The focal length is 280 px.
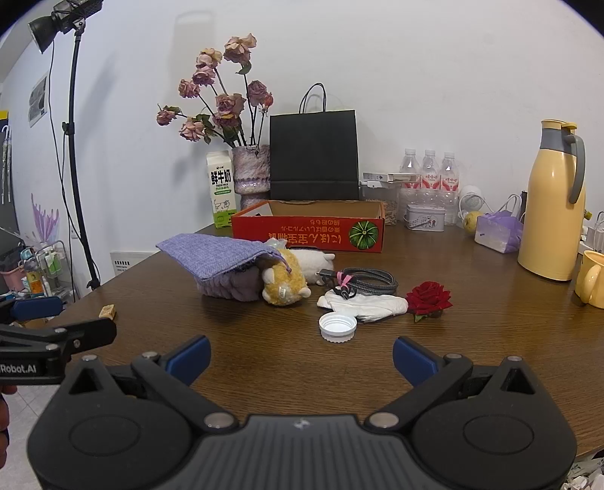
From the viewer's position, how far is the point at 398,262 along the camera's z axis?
0.503m

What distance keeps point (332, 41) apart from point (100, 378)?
98.8 centimetres

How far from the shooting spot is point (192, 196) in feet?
3.261

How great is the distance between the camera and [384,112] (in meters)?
0.730

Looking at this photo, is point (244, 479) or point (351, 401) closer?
point (244, 479)

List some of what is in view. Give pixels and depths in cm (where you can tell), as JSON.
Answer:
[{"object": "braided cable", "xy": [367, 280]}, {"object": "white glove", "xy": [365, 305], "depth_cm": 33.7}, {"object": "open red cardboard box", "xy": [308, 231], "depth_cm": 56.7}, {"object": "yellow-white plush toy", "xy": [284, 282], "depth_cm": 34.4}, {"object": "red rose", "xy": [429, 296], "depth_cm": 31.6}, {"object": "white bottle cap", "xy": [337, 328], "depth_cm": 29.3}]

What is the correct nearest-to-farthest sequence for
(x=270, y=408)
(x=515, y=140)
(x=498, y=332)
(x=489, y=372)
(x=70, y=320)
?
1. (x=489, y=372)
2. (x=270, y=408)
3. (x=498, y=332)
4. (x=70, y=320)
5. (x=515, y=140)

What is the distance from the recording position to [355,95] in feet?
2.392

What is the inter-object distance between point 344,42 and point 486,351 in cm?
91.3

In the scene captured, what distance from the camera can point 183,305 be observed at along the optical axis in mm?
381

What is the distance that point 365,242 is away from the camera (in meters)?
0.548

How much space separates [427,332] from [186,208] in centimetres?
99.6

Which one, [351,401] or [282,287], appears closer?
[351,401]

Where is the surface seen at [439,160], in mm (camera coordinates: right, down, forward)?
(420, -345, 743)

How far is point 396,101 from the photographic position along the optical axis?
70.4 centimetres

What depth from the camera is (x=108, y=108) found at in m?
0.921

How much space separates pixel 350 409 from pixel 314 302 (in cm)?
18.5

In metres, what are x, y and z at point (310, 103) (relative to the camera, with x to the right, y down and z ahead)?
(0.024, -0.532, 0.771)
